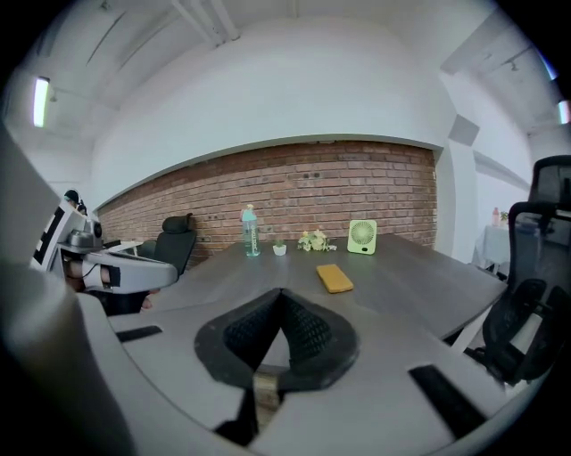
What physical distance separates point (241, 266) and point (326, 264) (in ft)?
1.229

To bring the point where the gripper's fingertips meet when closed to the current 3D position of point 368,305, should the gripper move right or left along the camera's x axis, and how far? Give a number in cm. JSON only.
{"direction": "right", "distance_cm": 21.6}

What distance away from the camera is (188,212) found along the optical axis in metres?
1.053

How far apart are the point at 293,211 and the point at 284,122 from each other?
59.0 cm

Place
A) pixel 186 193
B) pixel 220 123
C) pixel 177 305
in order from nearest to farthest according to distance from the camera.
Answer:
pixel 177 305 → pixel 220 123 → pixel 186 193

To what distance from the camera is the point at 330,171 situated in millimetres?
862

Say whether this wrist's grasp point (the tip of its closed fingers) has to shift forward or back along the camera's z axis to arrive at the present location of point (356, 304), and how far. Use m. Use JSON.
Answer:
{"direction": "forward", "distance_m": 0.184}

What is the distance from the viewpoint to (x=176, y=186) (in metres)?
1.038

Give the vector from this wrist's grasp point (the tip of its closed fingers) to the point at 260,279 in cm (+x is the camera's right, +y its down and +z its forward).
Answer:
(-8.3, 14.7, 36.0)

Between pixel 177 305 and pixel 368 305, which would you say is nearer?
pixel 368 305

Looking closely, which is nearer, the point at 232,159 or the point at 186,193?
the point at 232,159

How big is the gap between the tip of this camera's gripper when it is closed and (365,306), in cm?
30.8

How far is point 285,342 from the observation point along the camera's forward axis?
21.2 centimetres

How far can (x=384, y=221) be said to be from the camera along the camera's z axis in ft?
2.807

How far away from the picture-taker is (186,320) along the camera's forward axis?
0.252 meters

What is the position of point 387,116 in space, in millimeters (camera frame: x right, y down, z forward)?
(685, -722, 615)

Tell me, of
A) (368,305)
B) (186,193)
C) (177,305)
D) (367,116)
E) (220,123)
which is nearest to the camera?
(368,305)

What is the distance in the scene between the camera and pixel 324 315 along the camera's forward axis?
69 mm

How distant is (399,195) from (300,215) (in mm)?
770

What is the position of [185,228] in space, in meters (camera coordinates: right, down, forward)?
(-0.764, 0.031, 0.897)

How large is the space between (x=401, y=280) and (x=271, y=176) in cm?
91.3

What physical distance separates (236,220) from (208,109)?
2.990ft

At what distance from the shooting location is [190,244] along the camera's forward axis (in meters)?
0.836

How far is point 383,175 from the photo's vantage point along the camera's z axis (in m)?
0.812

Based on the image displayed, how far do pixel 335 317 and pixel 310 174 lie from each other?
0.921 meters

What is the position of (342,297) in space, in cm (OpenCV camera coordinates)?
(15.9, 20.1, 32.8)

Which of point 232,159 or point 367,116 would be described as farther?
point 232,159
